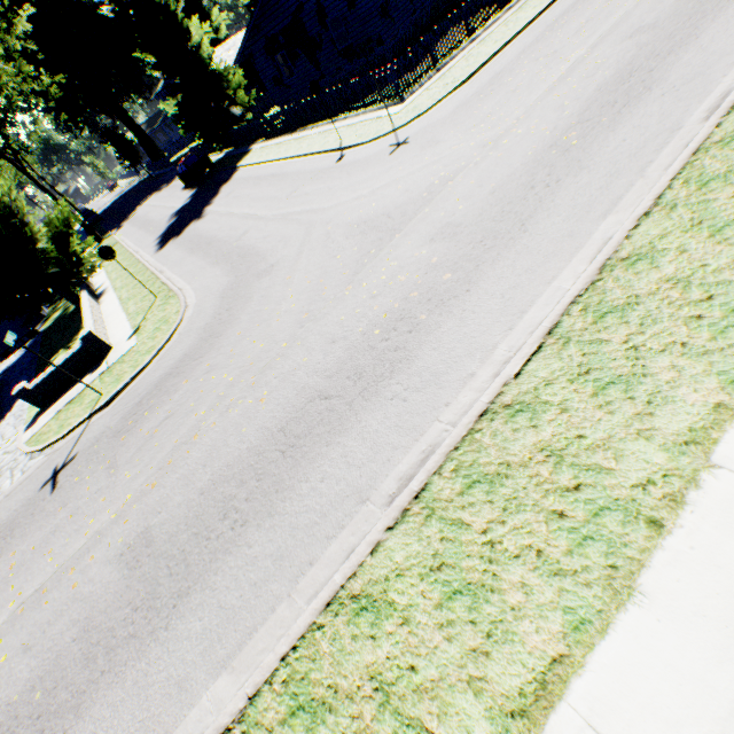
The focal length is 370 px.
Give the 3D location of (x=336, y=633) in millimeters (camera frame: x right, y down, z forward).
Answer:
(-302, 2651, 3648)

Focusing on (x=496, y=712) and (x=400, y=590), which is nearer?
(x=496, y=712)

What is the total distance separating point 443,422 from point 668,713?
2983mm

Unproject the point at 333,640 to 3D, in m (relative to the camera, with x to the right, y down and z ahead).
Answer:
(-0.33, 2.70, 3.62)

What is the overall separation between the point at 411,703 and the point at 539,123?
10899mm

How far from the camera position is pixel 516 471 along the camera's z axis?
12.5 ft

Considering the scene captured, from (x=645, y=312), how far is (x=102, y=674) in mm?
8103

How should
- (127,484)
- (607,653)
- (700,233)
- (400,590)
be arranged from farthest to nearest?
(127,484) → (700,233) → (400,590) → (607,653)

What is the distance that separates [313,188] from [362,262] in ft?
23.4

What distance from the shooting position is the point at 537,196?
689cm

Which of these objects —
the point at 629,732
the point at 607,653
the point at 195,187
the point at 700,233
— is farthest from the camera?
the point at 195,187

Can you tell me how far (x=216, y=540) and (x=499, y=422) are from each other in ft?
13.9

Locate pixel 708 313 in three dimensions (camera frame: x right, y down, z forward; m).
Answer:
(3.66, -0.57, 3.94)

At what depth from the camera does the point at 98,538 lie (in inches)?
257

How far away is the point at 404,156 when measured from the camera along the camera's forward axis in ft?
37.5

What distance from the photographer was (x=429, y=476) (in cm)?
424

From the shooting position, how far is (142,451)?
768 centimetres

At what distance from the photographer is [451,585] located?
3451 millimetres

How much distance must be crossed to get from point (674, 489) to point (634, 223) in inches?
154

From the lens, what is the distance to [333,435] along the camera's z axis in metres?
5.49

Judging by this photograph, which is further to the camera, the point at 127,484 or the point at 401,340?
the point at 127,484

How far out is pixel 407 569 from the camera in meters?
3.72

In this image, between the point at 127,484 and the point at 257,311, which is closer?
the point at 127,484
